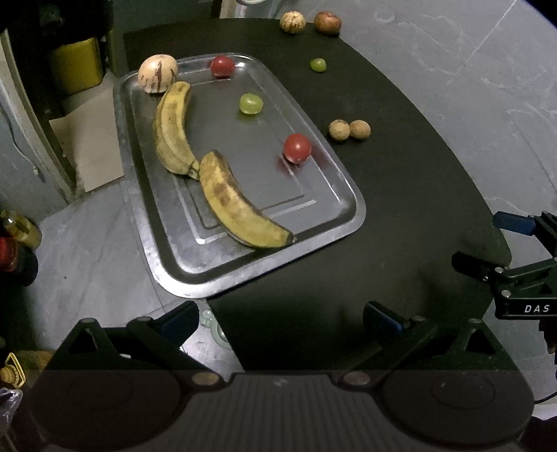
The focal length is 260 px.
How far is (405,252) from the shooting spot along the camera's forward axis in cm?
25.8

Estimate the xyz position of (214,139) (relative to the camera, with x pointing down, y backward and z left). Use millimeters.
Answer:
(-104, -248, 71)

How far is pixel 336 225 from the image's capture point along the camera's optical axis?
23.3cm

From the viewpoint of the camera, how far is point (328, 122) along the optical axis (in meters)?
0.307

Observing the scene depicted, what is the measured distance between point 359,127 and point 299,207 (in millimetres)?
140

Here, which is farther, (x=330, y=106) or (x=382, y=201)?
(x=330, y=106)

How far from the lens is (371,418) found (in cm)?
4.2

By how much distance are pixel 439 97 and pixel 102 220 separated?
1.171 meters

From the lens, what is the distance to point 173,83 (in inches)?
9.01

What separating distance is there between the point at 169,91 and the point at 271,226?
0.592 ft

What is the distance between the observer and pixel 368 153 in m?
0.304

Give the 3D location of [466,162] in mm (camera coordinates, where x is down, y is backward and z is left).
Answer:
(-145, -382, -346)

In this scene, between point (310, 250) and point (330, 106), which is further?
point (330, 106)

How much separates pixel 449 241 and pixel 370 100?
25.7 cm

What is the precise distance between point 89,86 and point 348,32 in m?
1.568

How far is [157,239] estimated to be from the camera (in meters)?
0.183

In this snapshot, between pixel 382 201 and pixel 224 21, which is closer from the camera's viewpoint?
pixel 382 201

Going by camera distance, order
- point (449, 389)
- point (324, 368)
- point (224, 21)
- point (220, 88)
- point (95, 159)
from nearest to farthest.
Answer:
point (449, 389), point (324, 368), point (220, 88), point (224, 21), point (95, 159)

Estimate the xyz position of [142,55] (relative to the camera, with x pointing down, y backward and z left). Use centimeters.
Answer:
(-28.5, -28.0, 21.7)

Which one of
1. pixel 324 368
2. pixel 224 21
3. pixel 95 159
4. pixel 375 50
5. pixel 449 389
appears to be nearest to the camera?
pixel 449 389

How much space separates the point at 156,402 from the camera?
4.5 centimetres

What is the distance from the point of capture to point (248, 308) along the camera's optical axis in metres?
0.194

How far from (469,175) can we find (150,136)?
20.30 inches
